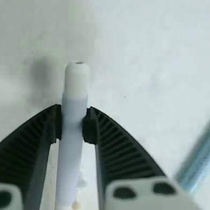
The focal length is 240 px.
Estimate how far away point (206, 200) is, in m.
0.17
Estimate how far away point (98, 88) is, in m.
0.15
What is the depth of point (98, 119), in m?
0.12
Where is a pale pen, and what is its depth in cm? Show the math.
Position in the image: (71, 151)
Edge pixels: (61, 134), (82, 136)
Size in pixels = sqrt((82 - 61)^2 + (136 - 134)^2) = 21 px
True size: about 1.2 cm
Depth = focal length * true size / size in pixels = 240 * 1.2 / 21 = 13.7 cm
